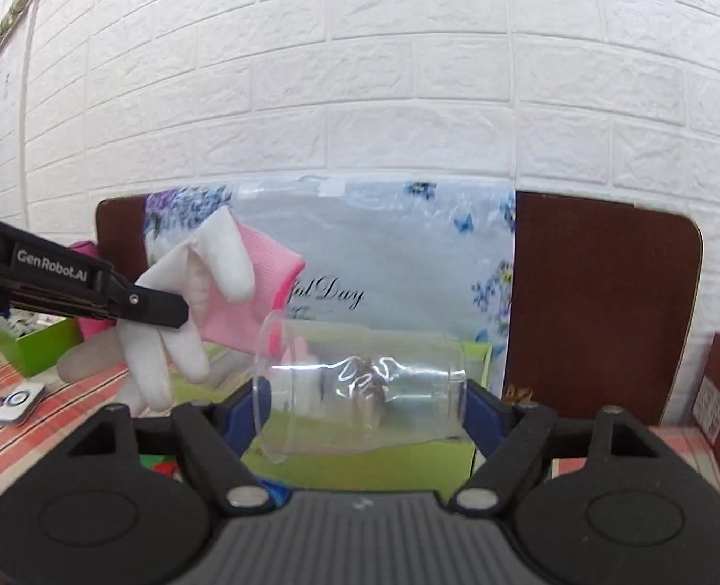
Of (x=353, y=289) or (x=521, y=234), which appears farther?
(x=353, y=289)

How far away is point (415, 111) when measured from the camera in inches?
14.57

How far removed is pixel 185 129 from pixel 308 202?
0.754 feet

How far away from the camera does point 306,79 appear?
0.395 meters

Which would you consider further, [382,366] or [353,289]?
[353,289]

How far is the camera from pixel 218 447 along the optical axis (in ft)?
0.236

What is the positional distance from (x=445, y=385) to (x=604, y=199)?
0.301 metres

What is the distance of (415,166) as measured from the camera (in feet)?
1.272

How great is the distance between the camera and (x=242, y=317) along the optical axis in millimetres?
213

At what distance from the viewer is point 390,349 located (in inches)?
5.69

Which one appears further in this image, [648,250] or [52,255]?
[648,250]

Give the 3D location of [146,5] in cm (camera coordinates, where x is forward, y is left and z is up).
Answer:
(43.0, 34.5, 46.1)

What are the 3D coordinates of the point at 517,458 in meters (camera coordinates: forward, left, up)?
(0.068, -0.031, -0.033)

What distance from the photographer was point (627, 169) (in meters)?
0.312

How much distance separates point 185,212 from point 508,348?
0.427m

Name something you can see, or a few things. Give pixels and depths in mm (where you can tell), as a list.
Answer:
- clear glass jar [361,386]
- plaid tabletop [702,470]
- white brick wall [361,81]: 377 mm

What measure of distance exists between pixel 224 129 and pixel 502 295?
38.6 centimetres

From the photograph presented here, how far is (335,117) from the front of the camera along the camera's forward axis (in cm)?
39.9
